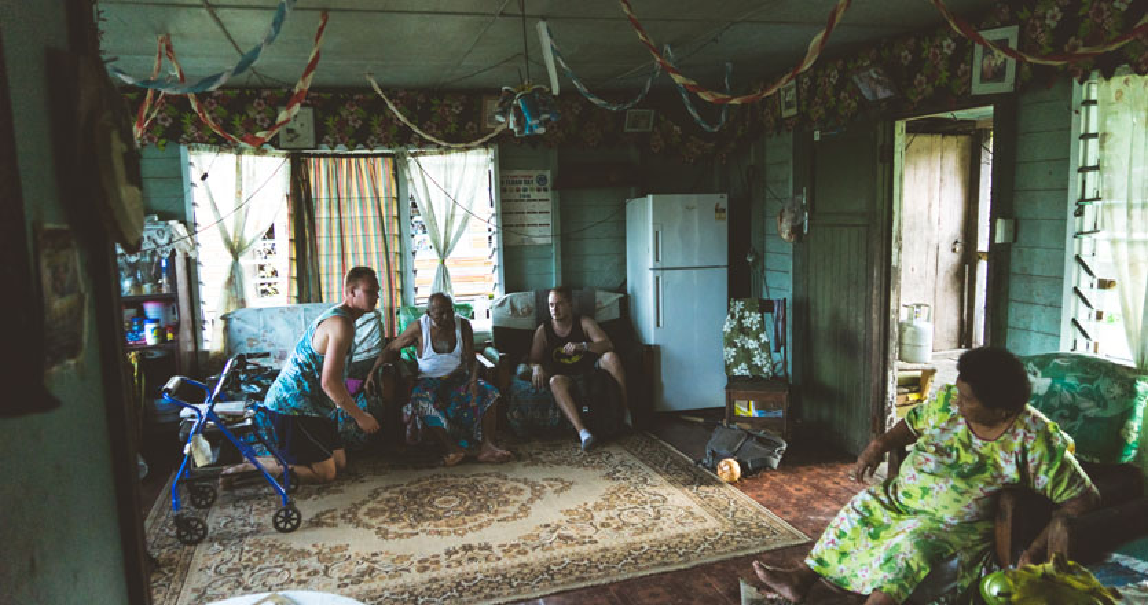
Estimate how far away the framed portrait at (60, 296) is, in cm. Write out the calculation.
Edge pixels: (57, 225), (68, 362)
Actual span ≈ 23.0 cm
Span in pixels = √((68 - 57)² + (362 - 225)²) = 137 px
Focal length ≈ 730 px
Distance from the camera = focal length · actual span / span in pixels = 730 · 23.0 / 137 = 122.6 cm
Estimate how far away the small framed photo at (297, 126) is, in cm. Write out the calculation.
Edge pixels: (302, 106), (302, 150)
Actual span ≈ 32.3 cm
Span in pixels = 150 - 106 = 44 px
Distance from the camera = focal length · actual span / span in pixels = 730 · 32.3 / 44 = 535.9 cm
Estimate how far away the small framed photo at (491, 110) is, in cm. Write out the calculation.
Edge pixels: (489, 94), (486, 131)
Actual span ≈ 29.2 cm
Span in pixels = √((489 - 486)² + (131 - 94)²) = 37 px
Distance from the camera = focal length · actual span / span in pixels = 730 · 29.2 / 37 = 576.1 cm
